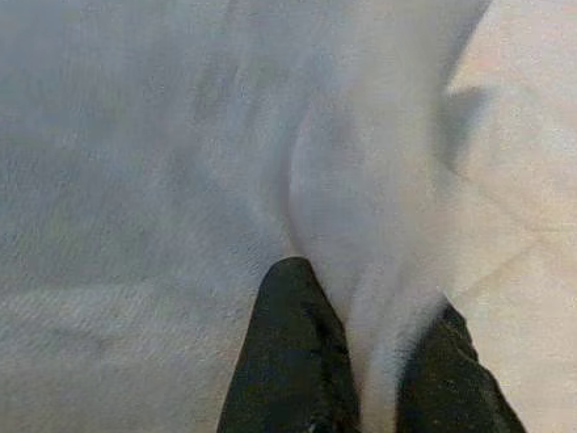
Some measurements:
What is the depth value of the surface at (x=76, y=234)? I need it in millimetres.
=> Close to 100 millimetres.
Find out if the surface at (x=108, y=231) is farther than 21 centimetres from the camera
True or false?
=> false
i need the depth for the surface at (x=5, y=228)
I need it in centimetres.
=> Approximately 9.8 centimetres.
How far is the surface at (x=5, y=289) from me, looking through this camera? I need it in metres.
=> About 0.091 metres from the camera.
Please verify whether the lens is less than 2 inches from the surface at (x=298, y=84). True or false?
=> false
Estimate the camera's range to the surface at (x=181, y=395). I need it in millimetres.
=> I'd say 82 millimetres.
